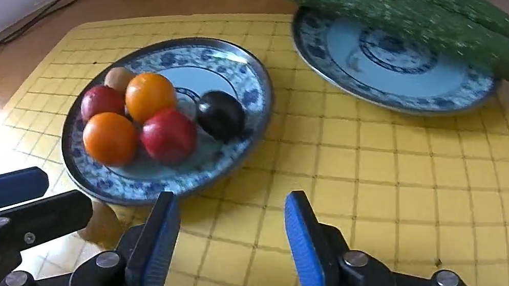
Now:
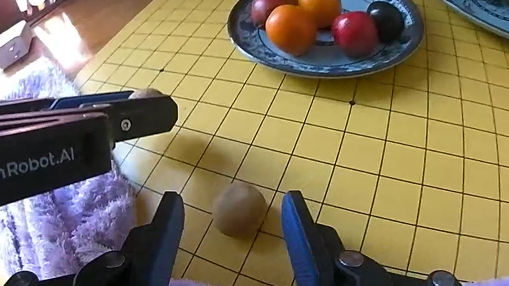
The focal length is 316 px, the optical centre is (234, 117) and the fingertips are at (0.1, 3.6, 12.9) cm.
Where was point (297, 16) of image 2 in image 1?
[110, 127]
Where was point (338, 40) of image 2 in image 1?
[154, 152]
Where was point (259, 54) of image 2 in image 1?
[87, 166]
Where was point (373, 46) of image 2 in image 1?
[192, 155]
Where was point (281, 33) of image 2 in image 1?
[96, 148]
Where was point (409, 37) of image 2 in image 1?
[252, 131]
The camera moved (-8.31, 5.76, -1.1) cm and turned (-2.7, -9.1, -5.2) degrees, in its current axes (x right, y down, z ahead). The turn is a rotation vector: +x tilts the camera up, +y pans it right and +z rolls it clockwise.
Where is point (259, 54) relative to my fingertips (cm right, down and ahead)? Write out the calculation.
Match in image 1: (87, 166)
Lens distortion: too large to triangulate
Depth ≈ 20.8 cm
Right of the camera = (x - centre x) · depth / focal length = (259 - 234) · 20.8 / 316 = 1.6 cm
Down from the camera = (y - centre y) · depth / focal length = (54 - 117) · 20.8 / 316 = -4.1 cm
From the fingertips = (right, down, depth) - fingertips = (1.6, -4.1, 20.8) - (0.1, 3.6, 12.9) = (1.5, -7.7, 7.9) cm
If I closed now, would that point be between the fingertips? no
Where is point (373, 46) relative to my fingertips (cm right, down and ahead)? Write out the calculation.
Match in image 1: (192, 155)
Lens distortion: too large to triangulate
Depth ≈ 18.4 cm
Right of the camera ≈ 8.8 cm
Down from the camera ≈ -4.5 cm
From the fingertips = (right, down, depth) - fingertips = (8.8, -4.5, 18.4) - (0.1, 3.6, 12.9) = (8.7, -8.1, 5.5) cm
If I closed now, would that point be between the fingertips? no
